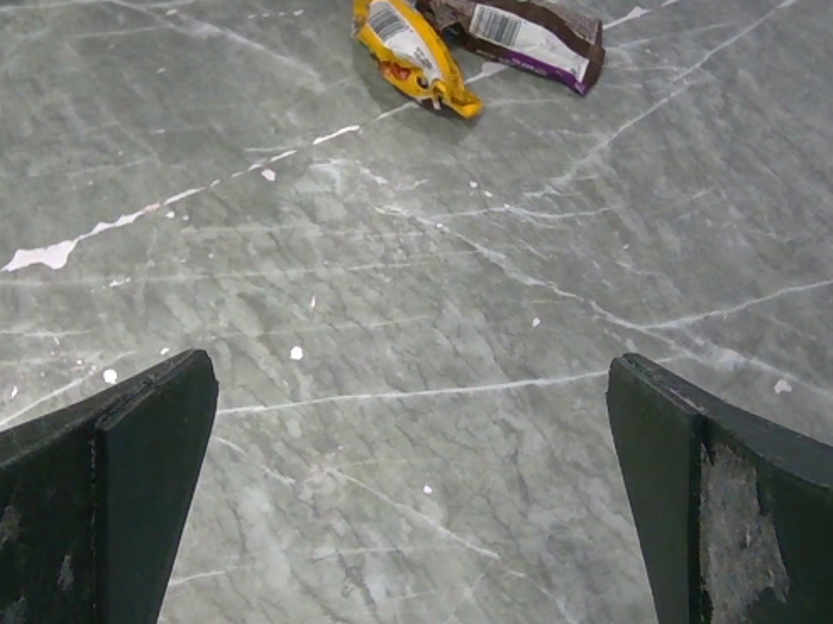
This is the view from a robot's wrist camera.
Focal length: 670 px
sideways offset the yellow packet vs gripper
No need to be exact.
Left by 1 centimetre
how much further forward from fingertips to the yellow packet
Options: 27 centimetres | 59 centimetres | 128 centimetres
27 centimetres
